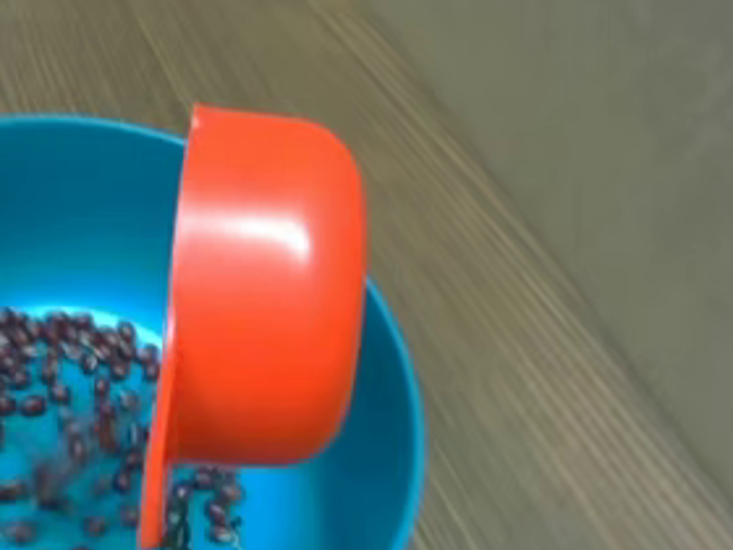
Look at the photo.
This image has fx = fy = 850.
Query: need distance the spot at (3, 30) to the scoop at (260, 294)
(1) 14.0 inches (2) 7.0 inches
Result: (1)
Query: Is the spot at (548, 457) or is the scoop at (260, 294) the farther one from the camera?
(1) the spot at (548, 457) (2) the scoop at (260, 294)
Result: (1)
Query: From the camera, how far is the spot at (255, 404)?
(1) 11.0 inches (2) 23.9 inches (3) 5.0 inches (4) 2.3 inches
Result: (3)
Query: distance camera the spot at (153, 137)
(1) 23.9 inches (2) 37.3 inches (3) 9.8 inches (4) 15.3 inches
Result: (3)
Query: Check if the spot at (412, 116) is closer to camera than the spot at (3, 30).
(1) Yes (2) No
Result: (2)
Query: the depth at the spot at (530, 299)?
(1) 29.7 inches (2) 17.4 inches
Result: (2)
Query: Estimate, in the real 3D scene, the distance from the spot at (153, 137) to the spot at (255, 404).
(1) 5.6 inches (2) 3.0 inches
Result: (1)
